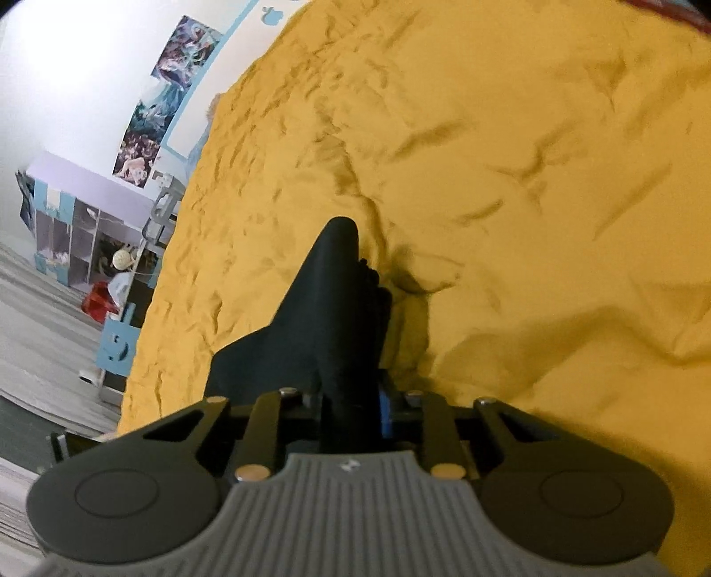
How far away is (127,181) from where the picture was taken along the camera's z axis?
1.833 meters

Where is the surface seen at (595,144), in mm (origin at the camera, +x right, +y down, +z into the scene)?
(116, -73, 114)

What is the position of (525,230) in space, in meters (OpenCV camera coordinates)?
(0.081, -0.032, 0.139)

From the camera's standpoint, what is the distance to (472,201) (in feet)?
0.570

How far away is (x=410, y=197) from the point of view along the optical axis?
0.221m

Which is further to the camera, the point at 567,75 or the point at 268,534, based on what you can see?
the point at 567,75

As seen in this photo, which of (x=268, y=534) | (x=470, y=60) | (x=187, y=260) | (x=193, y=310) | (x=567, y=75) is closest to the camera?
(x=268, y=534)

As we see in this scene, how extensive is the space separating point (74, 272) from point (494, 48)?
3.252m

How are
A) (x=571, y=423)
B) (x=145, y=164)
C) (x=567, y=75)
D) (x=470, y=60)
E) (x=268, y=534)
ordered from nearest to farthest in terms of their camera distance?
(x=268, y=534) < (x=571, y=423) < (x=567, y=75) < (x=470, y=60) < (x=145, y=164)

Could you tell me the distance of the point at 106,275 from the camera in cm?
252.9

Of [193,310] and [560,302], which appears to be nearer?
[560,302]

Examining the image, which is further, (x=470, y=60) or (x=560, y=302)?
(x=470, y=60)

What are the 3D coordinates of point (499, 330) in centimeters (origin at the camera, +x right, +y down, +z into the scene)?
(6.3, 1.4, 13.3)

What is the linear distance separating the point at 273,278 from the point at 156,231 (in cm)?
181.4

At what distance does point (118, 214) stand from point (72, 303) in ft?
4.018

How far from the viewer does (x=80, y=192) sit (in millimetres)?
1582

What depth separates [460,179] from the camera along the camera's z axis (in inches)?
7.40

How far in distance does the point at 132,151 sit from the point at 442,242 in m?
2.279

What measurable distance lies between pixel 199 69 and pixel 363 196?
5.704 feet

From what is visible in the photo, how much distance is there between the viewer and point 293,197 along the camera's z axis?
1.330 ft

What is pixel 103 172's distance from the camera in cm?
172.9

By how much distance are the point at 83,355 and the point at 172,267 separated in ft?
6.912

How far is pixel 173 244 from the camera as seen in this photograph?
1.143 metres
